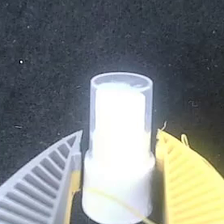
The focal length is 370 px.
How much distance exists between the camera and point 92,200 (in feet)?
0.39

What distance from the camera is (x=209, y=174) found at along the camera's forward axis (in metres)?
0.11

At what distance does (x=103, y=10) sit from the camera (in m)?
0.14

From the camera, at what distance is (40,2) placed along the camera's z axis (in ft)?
0.46

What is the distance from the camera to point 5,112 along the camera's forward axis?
0.508 feet

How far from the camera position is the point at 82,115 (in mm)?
155

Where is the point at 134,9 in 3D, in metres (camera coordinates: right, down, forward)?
(0.009, -0.040, 0.141)

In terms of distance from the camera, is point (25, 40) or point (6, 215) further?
point (25, 40)

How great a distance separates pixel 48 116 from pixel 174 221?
81mm

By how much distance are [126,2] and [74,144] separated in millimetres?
59

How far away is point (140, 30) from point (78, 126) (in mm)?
48

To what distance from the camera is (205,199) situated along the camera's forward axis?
0.10 meters

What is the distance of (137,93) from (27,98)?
5.9 cm

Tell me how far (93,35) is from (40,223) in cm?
7.9

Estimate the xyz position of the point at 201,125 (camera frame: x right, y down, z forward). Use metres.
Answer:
(0.038, 0.006, 0.158)

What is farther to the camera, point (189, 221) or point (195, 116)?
point (195, 116)

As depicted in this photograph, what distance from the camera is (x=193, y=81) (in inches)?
5.95

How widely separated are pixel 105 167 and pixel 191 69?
6.0 centimetres

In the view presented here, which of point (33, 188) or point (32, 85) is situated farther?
point (32, 85)

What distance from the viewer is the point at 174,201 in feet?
0.32

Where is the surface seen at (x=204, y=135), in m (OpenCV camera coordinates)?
(0.040, 0.010, 0.159)
